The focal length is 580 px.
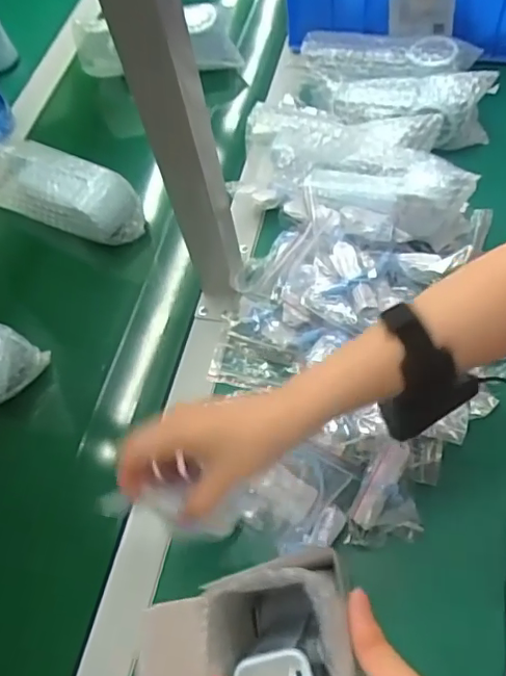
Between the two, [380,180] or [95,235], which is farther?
[95,235]

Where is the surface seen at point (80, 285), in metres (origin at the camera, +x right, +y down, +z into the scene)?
(-0.245, -0.075, 0.841)

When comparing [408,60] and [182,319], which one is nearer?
[182,319]

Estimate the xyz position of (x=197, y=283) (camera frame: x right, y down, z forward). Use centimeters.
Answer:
(-5.3, -5.3, 57.0)

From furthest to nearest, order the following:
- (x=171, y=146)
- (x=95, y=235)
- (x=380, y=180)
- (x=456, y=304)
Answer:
(x=95, y=235), (x=380, y=180), (x=171, y=146), (x=456, y=304)

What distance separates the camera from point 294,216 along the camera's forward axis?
63.2cm

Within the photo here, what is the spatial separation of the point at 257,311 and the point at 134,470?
23.5 cm

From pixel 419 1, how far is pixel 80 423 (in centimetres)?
64.5

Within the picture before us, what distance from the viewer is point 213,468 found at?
37.0 cm

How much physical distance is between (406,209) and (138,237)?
298 millimetres

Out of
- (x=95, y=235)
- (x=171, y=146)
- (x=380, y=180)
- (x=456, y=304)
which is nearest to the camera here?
(x=456, y=304)

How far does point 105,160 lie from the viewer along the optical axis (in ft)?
2.987

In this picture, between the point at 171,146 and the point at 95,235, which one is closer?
the point at 171,146

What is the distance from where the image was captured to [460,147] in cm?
66.2

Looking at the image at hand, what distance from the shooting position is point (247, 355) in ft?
1.854

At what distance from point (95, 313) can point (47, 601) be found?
0.393 m

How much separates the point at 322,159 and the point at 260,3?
33.2 centimetres

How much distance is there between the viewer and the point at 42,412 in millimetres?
630

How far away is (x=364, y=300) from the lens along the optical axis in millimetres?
530

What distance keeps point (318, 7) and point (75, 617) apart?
2.539 feet

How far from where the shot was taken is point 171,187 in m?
0.482

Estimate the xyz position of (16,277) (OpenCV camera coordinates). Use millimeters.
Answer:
(-327, -84, 820)

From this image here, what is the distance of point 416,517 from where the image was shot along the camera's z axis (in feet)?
1.536
